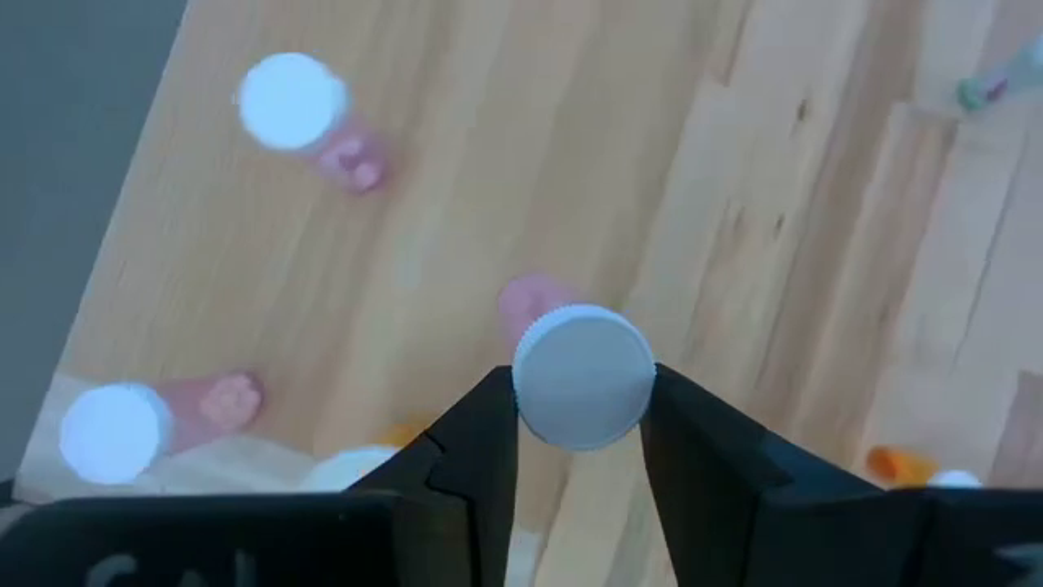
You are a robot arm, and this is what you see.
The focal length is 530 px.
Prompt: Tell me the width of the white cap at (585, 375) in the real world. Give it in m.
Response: Around 0.026 metres across.

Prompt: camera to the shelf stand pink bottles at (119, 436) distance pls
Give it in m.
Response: About 0.139 metres from the camera.

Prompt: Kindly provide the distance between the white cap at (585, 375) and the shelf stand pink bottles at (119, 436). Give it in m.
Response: Approximately 0.129 metres.

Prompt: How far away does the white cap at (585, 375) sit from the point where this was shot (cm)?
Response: About 9.5 centimetres.

